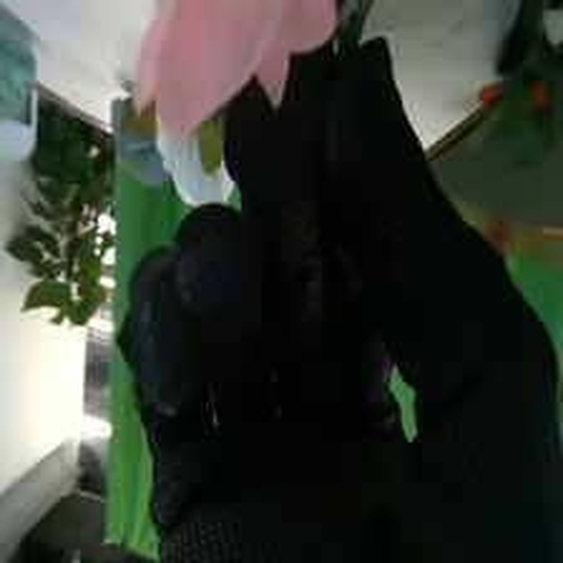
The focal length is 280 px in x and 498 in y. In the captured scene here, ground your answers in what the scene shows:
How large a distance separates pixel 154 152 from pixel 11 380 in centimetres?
322.5

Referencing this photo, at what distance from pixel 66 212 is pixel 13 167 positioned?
37.3 centimetres

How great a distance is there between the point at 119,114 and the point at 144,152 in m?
0.019

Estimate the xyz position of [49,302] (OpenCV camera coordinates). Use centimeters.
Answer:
(-209.4, 11.7, 250.3)

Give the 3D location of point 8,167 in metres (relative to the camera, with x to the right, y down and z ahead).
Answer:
(-2.132, -0.489, 2.183)

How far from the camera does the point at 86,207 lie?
261.6cm

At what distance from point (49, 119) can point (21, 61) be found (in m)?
2.892

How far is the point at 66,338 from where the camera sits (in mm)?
2962

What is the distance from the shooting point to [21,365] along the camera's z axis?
2500 millimetres

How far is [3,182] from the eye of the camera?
2160 millimetres

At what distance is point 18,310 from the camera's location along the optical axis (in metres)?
2.406

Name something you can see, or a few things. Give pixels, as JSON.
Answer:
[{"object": "pink flower", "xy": [227, 51]}]

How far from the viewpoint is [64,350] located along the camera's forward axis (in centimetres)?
295.8

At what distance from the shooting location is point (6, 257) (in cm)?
225.0

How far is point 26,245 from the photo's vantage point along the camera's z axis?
92.73 inches
